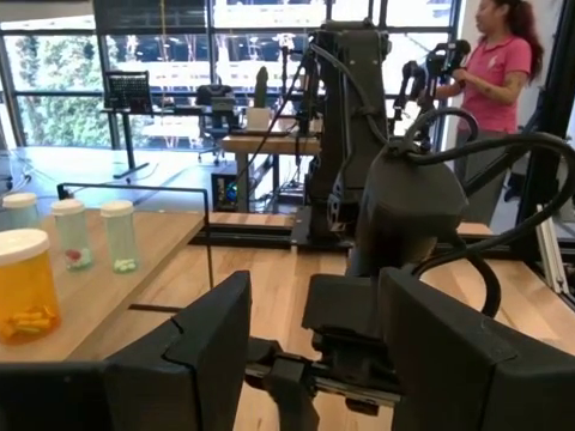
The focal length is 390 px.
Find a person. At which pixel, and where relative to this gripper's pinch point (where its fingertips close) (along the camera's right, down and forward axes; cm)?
(501, 65), offset (104.6, -76.0, 181.6)

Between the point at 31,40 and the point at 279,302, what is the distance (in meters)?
4.640

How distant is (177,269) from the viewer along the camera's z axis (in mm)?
660

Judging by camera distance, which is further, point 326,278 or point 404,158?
point 404,158

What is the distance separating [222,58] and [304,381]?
154.21 inches

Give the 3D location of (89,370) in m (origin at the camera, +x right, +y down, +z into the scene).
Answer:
(-0.018, 0.014, 0.035)

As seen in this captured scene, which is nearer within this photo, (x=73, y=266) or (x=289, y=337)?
(x=73, y=266)

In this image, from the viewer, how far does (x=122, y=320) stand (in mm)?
521

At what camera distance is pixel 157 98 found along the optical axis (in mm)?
3932

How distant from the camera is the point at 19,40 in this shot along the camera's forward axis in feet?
12.775

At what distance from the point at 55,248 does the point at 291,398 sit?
289 millimetres

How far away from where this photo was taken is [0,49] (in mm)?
3876

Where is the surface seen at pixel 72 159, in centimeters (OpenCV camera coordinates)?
(-227.7, -59.0, 404.0)

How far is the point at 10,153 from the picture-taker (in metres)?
3.976

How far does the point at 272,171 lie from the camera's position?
3.003 m

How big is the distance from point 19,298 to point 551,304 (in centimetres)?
66.1

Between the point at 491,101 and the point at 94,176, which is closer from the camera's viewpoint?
the point at 491,101

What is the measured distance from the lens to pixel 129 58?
3.844 m
